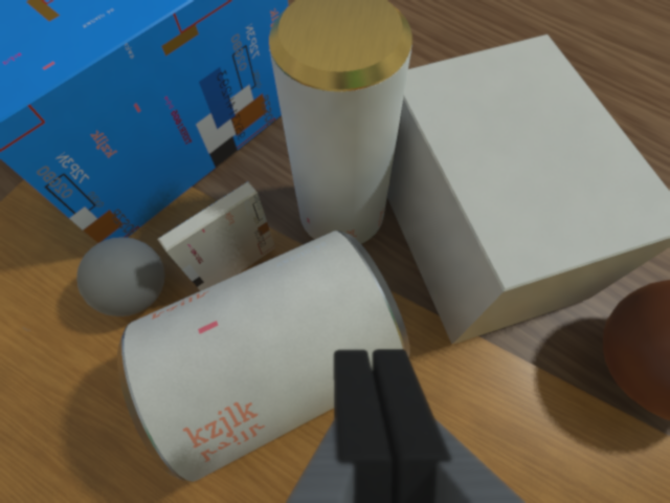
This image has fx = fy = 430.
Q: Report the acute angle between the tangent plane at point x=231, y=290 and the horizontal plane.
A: 35°
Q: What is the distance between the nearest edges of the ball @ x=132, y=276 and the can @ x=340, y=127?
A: 8.3 cm
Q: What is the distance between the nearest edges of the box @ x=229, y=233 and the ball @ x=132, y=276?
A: 1.4 cm
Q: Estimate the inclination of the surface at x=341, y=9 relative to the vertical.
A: 90°
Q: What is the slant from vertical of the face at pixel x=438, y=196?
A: 0°
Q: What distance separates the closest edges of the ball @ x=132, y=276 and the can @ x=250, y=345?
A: 2.0 cm
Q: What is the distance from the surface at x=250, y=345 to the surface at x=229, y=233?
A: 7.3 cm
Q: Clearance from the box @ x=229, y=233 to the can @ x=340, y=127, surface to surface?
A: 2.1 cm
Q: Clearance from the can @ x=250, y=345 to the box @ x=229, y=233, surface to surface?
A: 1.7 cm
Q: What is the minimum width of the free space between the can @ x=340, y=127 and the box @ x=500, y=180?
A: 0.5 cm
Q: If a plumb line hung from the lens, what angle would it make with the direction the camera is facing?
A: 25°
